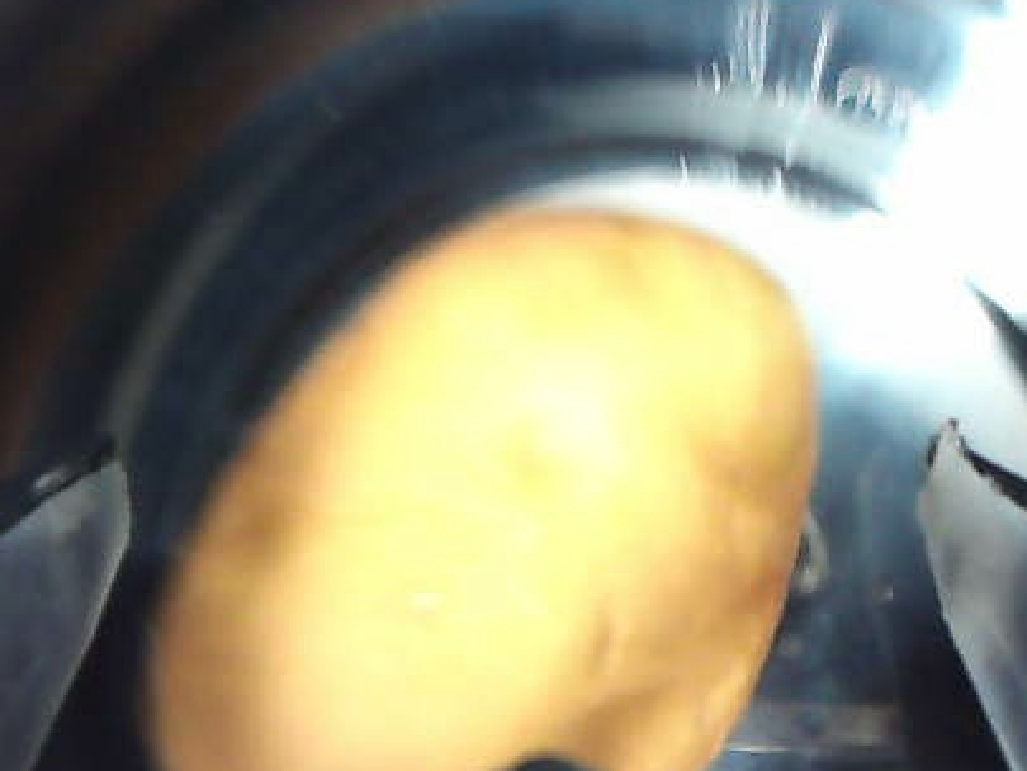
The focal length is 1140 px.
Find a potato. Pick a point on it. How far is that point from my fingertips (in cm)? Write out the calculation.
Where the fingertips would meet: pixel (526, 465), depth ≈ 13.4 cm
Potato: pixel (508, 505), depth ≈ 10.2 cm
Ahead = object depth - fingertip depth = 10.2 - 13.4 = -3.2 cm
Right of the fingertips ≈ -0.2 cm
Down from the fingertips ≈ -0.3 cm
Total distance = √(ahead² + right² + down²) = √((-3.2)² + (-0.2)² + (-0.3)²) = 3.2 cm
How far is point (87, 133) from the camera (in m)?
0.148
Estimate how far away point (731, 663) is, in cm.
10.6
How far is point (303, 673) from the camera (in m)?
0.103
